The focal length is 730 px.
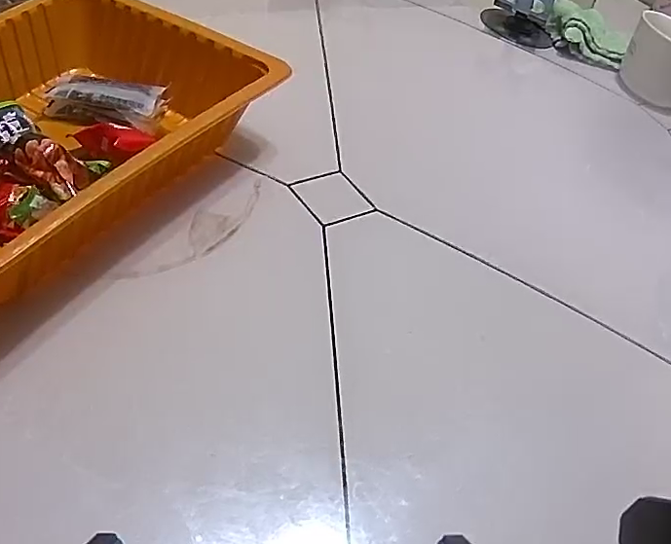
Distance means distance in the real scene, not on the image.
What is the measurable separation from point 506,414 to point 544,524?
7.1 cm

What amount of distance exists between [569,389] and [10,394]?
32.4cm

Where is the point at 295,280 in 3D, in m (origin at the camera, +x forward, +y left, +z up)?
(0.444, 0.024, -0.005)

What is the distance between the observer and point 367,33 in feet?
2.30

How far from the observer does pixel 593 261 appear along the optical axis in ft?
1.72

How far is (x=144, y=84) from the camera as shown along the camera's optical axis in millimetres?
537

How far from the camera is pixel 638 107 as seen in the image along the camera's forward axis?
0.73 m

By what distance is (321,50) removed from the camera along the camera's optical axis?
2.152 feet

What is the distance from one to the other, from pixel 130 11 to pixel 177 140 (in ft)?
0.60

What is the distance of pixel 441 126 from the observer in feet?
1.98

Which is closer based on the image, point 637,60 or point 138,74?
point 138,74

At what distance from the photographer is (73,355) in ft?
1.22

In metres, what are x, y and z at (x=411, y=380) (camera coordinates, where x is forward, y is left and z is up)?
(0.409, -0.043, -0.061)

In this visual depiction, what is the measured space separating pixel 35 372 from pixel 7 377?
0.02 m

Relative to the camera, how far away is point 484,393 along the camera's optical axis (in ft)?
1.35

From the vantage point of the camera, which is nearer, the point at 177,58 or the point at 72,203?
the point at 72,203

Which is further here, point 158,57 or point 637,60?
point 637,60

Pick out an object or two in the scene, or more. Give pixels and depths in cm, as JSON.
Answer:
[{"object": "table", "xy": [495, 340], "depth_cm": 44.4}]
